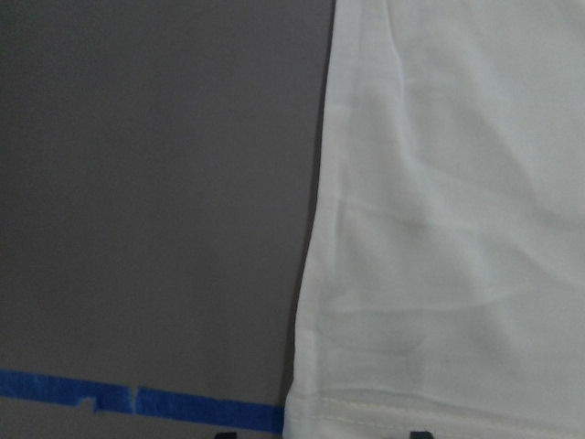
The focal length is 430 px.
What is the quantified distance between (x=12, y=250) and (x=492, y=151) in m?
0.182

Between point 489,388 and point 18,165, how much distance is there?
0.639ft

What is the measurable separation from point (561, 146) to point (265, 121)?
111mm

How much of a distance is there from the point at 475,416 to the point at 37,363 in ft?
0.543

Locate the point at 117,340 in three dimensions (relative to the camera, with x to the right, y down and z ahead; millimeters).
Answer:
(-66, 44, 159)

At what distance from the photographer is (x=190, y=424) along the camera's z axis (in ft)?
0.523

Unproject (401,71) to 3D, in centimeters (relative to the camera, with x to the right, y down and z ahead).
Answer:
(4.0, -5.5, 15.7)

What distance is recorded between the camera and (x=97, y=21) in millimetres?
156

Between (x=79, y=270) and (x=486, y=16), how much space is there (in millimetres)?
178

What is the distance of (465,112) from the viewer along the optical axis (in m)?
0.157

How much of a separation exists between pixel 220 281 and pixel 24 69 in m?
0.107

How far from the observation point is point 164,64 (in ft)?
0.515

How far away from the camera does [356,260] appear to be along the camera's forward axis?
0.519 ft

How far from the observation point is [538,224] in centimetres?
15.9

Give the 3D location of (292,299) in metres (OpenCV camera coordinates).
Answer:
(0.000, 0.029, 0.159)

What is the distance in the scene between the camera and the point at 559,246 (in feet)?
0.522

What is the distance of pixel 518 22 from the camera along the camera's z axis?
6.16 inches

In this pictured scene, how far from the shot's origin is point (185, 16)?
0.157 meters
